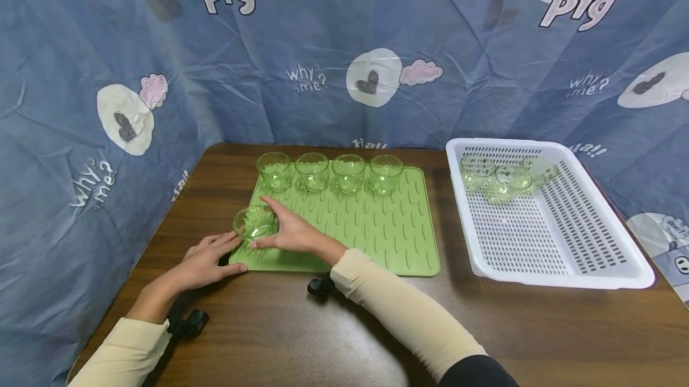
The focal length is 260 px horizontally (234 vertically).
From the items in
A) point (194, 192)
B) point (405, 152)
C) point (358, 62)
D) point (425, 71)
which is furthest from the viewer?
point (405, 152)

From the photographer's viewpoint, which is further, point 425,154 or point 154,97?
point 425,154

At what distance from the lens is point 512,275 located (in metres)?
0.395

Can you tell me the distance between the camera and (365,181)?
2.046ft

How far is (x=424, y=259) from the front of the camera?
50.5 cm

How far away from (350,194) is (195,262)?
0.331 m

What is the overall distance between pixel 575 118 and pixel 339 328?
2.370 ft

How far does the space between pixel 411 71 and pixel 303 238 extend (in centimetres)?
44.0

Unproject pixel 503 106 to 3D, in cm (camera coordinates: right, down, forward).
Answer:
(34.1, -22.0, 59.3)

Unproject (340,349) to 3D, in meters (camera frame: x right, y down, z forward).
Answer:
(-0.021, 0.274, 0.410)

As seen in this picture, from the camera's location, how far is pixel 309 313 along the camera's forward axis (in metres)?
0.443

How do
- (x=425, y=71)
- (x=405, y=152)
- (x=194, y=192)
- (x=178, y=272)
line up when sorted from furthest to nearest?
1. (x=405, y=152)
2. (x=194, y=192)
3. (x=425, y=71)
4. (x=178, y=272)

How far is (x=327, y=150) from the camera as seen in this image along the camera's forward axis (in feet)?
2.337

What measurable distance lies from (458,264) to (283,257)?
337 millimetres

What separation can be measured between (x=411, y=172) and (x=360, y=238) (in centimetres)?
23.6

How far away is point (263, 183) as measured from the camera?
2.043ft

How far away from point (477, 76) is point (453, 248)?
16.03 inches

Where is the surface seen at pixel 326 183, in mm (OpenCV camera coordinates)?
(-64, -25, 617)

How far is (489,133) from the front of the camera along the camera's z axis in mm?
670

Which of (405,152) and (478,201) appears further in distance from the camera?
(405,152)

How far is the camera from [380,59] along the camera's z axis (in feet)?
1.636

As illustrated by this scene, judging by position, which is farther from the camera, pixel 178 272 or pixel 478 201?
pixel 478 201

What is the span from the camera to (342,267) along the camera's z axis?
1.218ft
